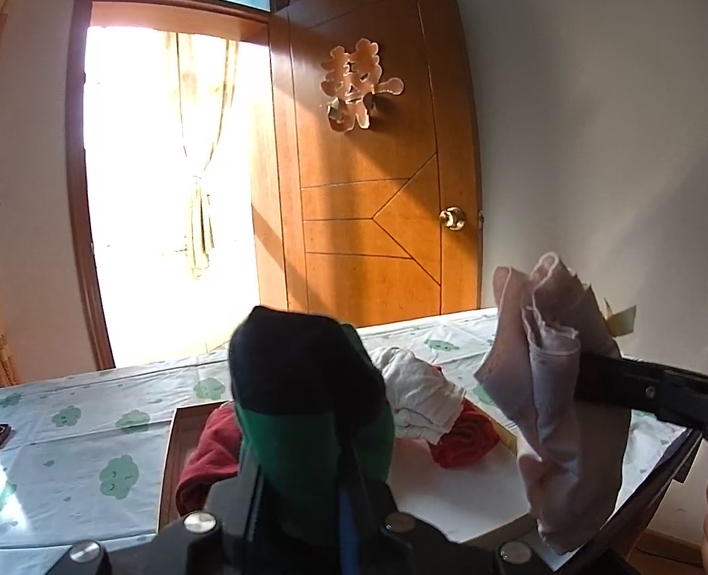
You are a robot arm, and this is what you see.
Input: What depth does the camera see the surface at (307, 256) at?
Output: 141.7 cm
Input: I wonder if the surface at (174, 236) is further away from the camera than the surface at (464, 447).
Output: Yep
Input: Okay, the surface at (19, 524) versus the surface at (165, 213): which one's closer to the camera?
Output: The surface at (19, 524)
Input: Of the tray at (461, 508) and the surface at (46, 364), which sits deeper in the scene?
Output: The surface at (46, 364)
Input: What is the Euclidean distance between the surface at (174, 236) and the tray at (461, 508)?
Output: 281.6 cm
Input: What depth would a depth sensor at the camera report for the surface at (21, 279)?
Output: 76.0 cm
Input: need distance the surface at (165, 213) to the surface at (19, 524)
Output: 272.3 cm
